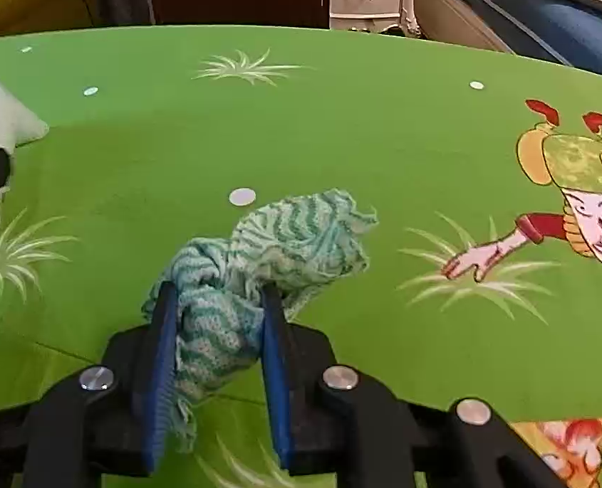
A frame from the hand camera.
1. How much distance separates the camera from pixel <157, 248> in millimeters?
180
2. Depth of pixel <123, 364> from the viewer in millimeters?
82
3. how much deeper in the frame is pixel <410, 338> than pixel <64, 443>
Answer in millimeters.
100
